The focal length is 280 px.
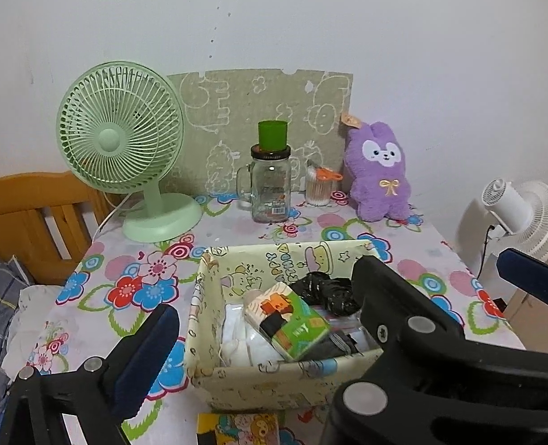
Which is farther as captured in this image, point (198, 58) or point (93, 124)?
point (198, 58)

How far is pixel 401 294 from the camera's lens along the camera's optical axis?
0.07m

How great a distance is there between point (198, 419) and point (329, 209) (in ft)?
1.53

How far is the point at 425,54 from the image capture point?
486mm

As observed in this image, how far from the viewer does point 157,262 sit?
425mm

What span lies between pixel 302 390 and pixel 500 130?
87.5 cm

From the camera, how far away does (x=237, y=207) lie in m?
0.58

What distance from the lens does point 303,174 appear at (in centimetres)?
63.5

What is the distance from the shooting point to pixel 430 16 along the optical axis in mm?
431

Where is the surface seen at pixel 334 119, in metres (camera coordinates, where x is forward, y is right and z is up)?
(0.570, 0.131, 0.230)

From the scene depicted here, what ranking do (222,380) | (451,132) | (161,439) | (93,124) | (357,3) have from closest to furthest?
1. (222,380)
2. (161,439)
3. (93,124)
4. (357,3)
5. (451,132)

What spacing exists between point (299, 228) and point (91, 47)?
0.62 metres

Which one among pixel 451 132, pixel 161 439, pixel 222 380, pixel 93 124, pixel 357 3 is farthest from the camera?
pixel 451 132

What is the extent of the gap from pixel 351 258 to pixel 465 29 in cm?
67.5

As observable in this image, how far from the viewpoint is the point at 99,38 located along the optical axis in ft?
1.35

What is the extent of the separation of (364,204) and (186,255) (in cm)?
34.9

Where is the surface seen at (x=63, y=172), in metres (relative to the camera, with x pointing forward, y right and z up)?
(0.544, -0.540, 0.130)

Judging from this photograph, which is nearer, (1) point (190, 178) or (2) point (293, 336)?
(2) point (293, 336)

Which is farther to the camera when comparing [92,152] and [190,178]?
[190,178]

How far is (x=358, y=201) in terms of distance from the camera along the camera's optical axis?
54.1 cm

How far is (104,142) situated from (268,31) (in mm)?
379

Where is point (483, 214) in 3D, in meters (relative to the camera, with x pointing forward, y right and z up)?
(0.744, 0.715, 0.031)

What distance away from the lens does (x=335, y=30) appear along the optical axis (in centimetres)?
46.3
